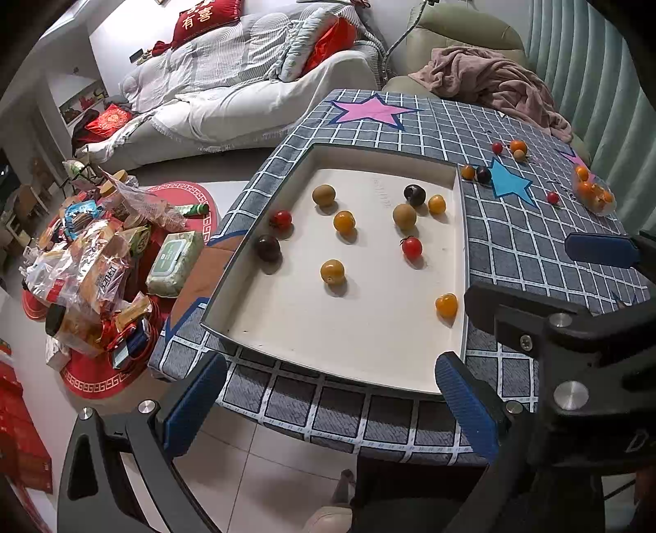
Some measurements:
For point column 170, row 296 versus point column 265, row 406, closer to the camera is point column 265, row 406.
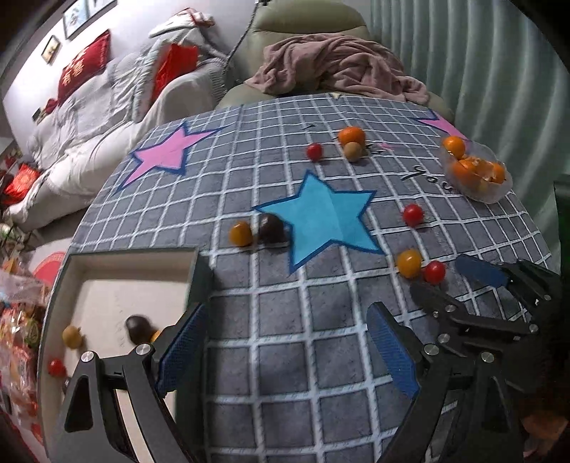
For point column 299, row 125 versus point column 129, row 335, closer to the camera is point column 129, row 335.
